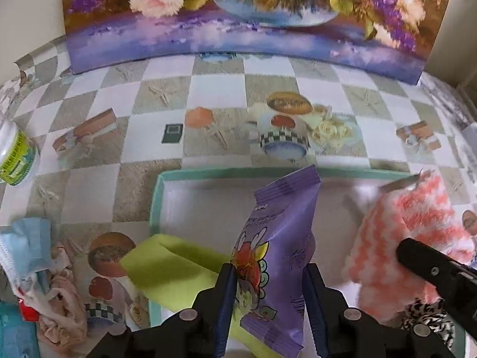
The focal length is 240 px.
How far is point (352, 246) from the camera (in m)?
0.208
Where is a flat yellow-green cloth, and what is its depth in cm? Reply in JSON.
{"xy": [175, 272], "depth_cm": 13.9}
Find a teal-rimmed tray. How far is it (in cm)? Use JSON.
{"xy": [157, 199], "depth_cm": 16.9}
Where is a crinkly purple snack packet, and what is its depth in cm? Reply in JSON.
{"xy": [280, 253], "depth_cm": 10.9}
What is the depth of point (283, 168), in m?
0.194
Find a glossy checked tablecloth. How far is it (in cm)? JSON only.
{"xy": [213, 87], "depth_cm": 24.9}
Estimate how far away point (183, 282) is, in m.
0.143
